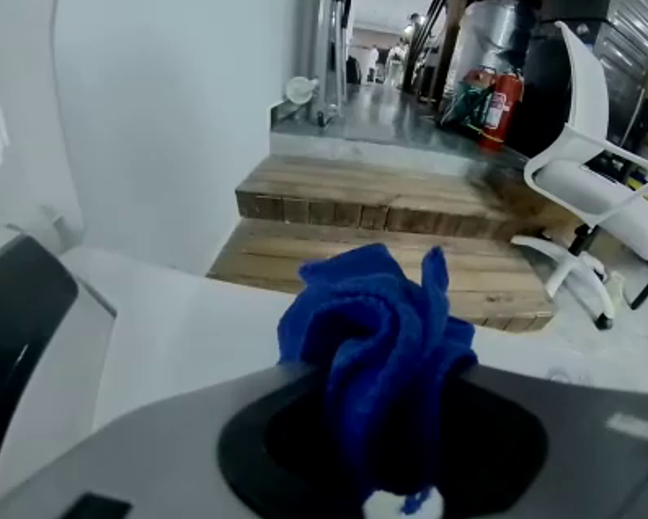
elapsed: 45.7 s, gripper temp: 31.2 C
How far away from the viewer does the red fire extinguisher at (500,110) sit? Roughly is fine. -> Along the camera's viewing axis, the red fire extinguisher at (500,110) is 93 cm out.
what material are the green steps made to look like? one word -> Wood, though they're brown rather than green.
Of pixel (211,172) and pixel (178,144), which lies nearer to the camera? -> Comparing how far pixel (211,172) and pixel (178,144) are from the camera, the nearer is pixel (178,144).
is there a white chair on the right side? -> Yes, there's one there.
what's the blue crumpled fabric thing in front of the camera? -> It looks like a blue cloth or towel.
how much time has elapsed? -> 45.7 s
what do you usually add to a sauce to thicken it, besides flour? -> Cornstarch
